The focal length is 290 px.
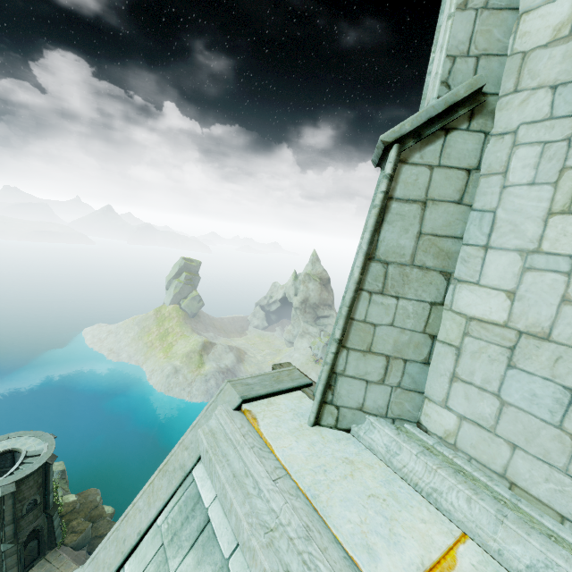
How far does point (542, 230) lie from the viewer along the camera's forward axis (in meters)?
2.50

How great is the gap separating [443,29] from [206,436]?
5465 mm

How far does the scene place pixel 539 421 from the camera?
2.50 m

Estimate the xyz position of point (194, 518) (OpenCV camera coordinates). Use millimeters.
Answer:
(-1041, 2646, 3250)

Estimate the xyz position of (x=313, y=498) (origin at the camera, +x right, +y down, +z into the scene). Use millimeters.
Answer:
(253, 1971, 2656)

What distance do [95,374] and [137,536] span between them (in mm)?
81485

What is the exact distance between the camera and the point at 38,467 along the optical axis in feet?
82.1

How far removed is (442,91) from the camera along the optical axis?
286 cm

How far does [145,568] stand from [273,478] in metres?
1.96

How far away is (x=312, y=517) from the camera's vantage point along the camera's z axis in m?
2.55

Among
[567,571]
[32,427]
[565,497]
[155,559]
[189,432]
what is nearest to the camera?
[567,571]

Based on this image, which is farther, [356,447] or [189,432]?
[189,432]

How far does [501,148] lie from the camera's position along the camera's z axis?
2760 mm

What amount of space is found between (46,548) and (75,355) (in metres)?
58.0

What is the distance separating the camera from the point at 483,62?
2770 mm

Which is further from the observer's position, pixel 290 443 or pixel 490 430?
pixel 290 443

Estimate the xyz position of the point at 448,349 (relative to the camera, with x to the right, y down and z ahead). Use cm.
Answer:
(178, 69, 313)

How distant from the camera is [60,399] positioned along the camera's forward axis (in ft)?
210

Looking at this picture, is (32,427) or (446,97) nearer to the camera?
(446,97)

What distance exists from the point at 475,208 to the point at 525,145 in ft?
2.08

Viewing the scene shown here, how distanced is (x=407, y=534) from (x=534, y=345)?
198 cm

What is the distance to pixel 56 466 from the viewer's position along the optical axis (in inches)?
1415

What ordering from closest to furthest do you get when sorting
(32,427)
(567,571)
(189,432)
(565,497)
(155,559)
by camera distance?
(567,571) → (565,497) → (155,559) → (189,432) → (32,427)
